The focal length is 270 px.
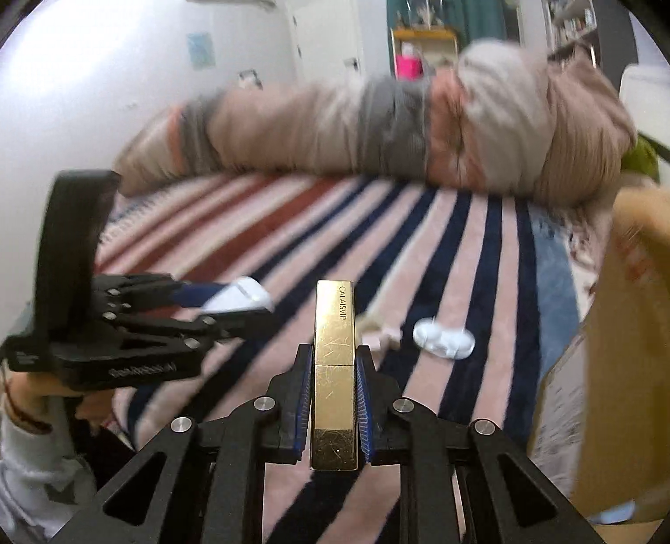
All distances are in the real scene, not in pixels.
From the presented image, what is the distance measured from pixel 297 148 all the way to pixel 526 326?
0.56 metres

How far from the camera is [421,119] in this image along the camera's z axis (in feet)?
1.50

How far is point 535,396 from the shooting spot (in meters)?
0.18

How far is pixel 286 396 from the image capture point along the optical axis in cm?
8.3

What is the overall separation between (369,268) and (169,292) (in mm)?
238

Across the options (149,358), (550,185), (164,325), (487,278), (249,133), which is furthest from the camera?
(249,133)

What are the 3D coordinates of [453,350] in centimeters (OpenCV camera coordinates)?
(11.0, 7.1, 22.7)

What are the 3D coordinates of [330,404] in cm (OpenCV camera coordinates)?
(-0.1, 5.2, 9.8)

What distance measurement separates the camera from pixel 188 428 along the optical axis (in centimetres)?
5.9

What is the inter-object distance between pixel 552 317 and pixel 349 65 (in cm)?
324.7

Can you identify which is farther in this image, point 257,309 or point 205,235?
point 205,235

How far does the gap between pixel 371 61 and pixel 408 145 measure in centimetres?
273.9

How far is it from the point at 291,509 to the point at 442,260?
331 millimetres

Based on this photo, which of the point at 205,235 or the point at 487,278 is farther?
the point at 205,235

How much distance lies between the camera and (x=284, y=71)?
2.55 m

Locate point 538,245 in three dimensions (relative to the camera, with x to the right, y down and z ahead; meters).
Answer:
(0.335, -0.047, 0.354)

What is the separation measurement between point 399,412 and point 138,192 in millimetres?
1013

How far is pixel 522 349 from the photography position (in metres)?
0.22

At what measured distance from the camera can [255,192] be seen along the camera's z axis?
22.99 inches

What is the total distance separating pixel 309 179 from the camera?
0.62m

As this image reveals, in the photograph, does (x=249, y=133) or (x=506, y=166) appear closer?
(x=506, y=166)

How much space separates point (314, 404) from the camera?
0.10 m

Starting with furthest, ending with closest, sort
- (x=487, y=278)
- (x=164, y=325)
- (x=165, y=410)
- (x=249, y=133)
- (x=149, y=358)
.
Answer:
(x=249, y=133) → (x=487, y=278) → (x=165, y=410) → (x=164, y=325) → (x=149, y=358)
